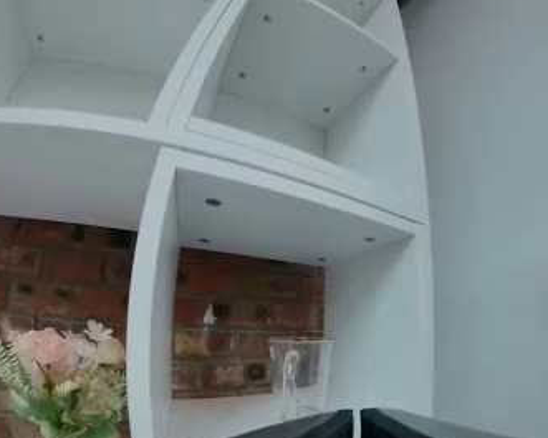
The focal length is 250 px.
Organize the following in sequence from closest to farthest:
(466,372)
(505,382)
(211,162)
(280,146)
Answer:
(211,162), (280,146), (505,382), (466,372)

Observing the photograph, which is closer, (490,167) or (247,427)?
(247,427)

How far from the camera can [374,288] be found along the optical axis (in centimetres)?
31.6

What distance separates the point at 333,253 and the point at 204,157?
242 millimetres

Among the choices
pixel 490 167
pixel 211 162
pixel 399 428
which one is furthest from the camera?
pixel 490 167

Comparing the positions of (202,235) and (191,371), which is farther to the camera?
(191,371)

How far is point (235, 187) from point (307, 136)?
1.325 feet

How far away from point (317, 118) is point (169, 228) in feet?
1.509

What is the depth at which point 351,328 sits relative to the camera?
1.132ft

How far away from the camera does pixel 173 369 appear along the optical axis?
0.400 metres

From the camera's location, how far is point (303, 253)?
396 millimetres

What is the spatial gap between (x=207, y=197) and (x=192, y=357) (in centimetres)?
32.7

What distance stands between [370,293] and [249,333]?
262mm

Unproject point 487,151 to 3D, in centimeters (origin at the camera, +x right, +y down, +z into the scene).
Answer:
(52.4, -21.5, 50.9)

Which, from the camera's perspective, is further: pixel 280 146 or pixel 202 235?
pixel 202 235

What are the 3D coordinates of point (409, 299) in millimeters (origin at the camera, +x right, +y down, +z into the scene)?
(158, 92, 254)

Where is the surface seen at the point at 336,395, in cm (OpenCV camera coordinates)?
(9.2, 29.5, 34.0)

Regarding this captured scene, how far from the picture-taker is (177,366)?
0.404 m

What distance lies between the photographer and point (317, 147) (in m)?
0.580

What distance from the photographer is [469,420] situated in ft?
1.073

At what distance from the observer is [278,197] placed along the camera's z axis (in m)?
0.234

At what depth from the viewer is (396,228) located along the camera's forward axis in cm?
26.4

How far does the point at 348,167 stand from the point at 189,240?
301 mm
